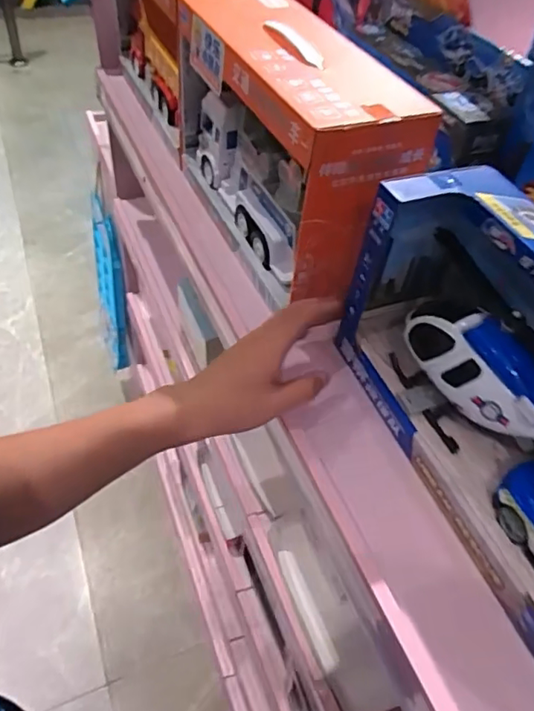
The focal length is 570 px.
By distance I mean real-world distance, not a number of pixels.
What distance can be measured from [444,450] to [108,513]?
57.30 inches

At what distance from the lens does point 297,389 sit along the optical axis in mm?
481

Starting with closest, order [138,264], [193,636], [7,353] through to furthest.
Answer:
[138,264] < [193,636] < [7,353]

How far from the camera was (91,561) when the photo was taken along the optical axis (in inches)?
65.69

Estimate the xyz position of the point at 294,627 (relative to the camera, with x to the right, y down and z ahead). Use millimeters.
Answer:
(32, 311, 671)

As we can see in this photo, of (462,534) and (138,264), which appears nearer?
(462,534)

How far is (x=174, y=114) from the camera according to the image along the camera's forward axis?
0.777 m

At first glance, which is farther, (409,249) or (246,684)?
(246,684)

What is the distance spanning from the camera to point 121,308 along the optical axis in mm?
1576

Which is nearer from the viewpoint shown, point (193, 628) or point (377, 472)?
point (377, 472)

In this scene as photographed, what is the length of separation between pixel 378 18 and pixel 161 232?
2.074 ft

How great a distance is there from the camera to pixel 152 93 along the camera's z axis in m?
0.863

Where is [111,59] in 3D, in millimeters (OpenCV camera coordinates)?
(-273, -521, 973)

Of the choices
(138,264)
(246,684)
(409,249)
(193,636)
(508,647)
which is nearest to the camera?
(508,647)

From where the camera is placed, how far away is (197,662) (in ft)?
4.803

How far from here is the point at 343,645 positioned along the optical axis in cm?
65.8

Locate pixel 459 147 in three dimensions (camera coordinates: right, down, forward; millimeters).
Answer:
(193, -209, 553)

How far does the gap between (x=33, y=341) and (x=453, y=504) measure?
1983 millimetres

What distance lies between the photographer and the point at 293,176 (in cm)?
56.9

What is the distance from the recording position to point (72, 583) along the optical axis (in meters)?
1.612

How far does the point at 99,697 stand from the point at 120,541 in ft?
1.302

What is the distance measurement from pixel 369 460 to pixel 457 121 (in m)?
0.338

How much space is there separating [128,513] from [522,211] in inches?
61.08
